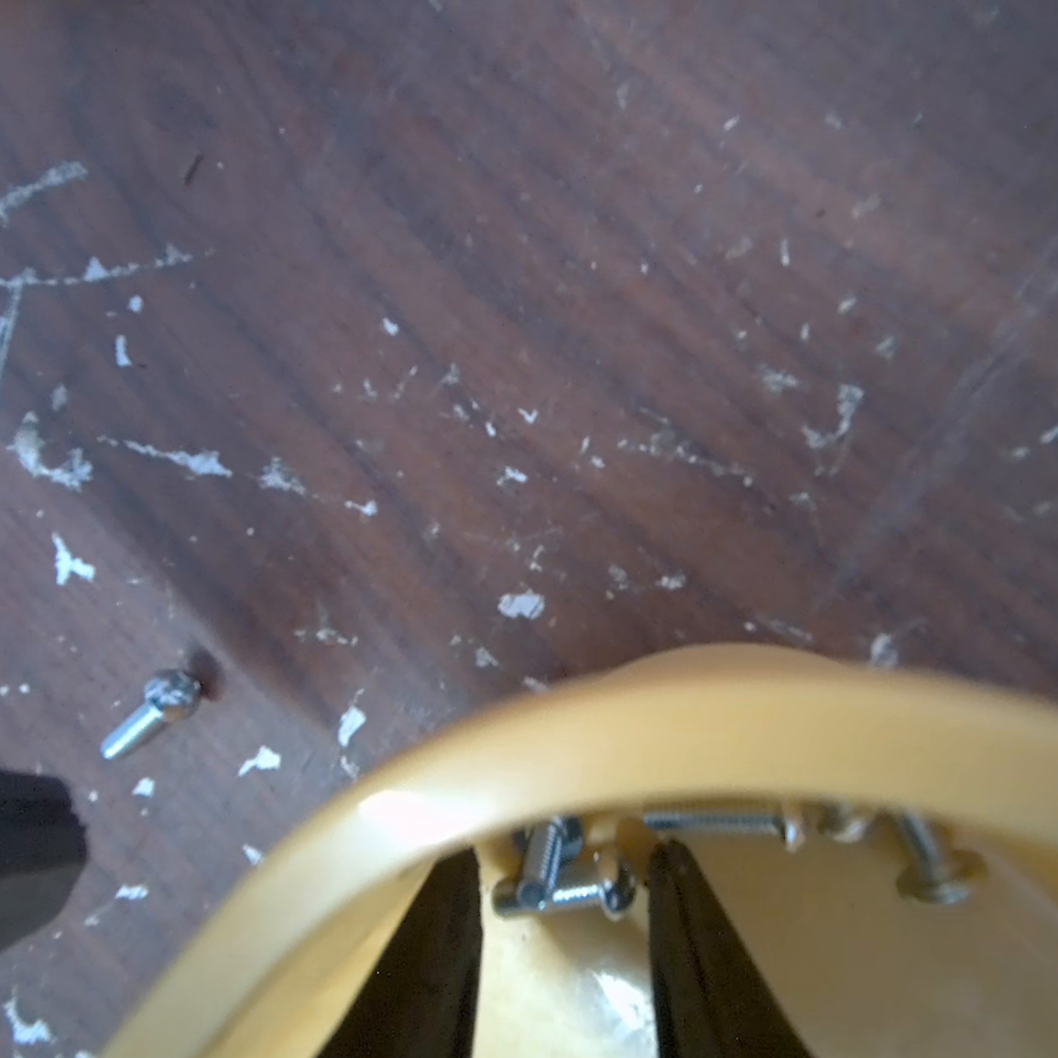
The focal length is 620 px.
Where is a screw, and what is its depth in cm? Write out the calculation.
Position in the image: (942, 872)
Endpoints: (903, 896), (943, 836)
Apparent span = sqrt((943 - 903)^2 + (896 - 836)^2) = 72 px
Real span: about 1.0 cm
Depth = focal length * real span / apparent span = 620 * 1.0 / 72 = 8.6 cm
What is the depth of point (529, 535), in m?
0.102
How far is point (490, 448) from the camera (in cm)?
10.3
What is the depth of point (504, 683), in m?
0.104
